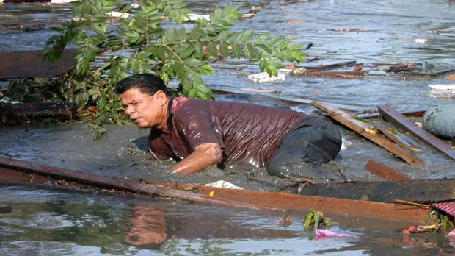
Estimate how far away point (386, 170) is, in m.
13.000
